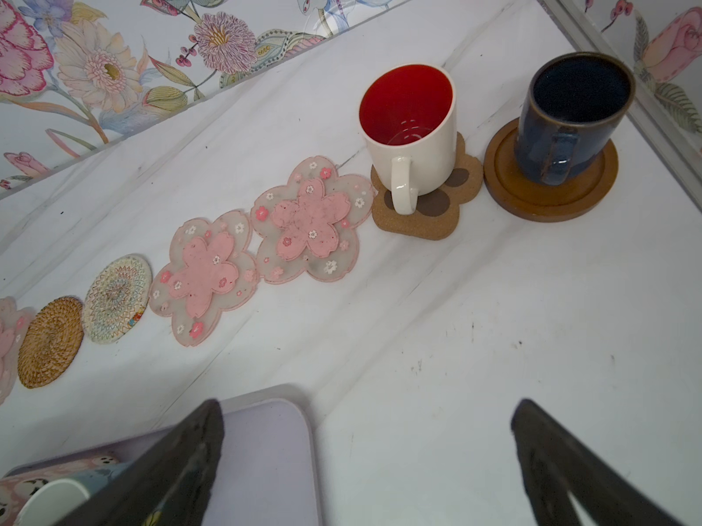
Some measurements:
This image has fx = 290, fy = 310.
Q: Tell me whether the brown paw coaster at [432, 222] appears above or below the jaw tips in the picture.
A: above
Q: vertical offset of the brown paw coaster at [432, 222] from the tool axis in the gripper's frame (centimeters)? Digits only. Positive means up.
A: -2.1
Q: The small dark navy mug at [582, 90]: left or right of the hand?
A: right
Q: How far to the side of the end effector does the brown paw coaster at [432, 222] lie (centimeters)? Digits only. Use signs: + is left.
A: -7.1
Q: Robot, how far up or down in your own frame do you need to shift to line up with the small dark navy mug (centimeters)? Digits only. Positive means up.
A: 8.7
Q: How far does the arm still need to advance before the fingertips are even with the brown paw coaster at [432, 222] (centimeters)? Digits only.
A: 20.9
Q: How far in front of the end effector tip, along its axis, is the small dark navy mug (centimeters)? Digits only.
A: 19.2
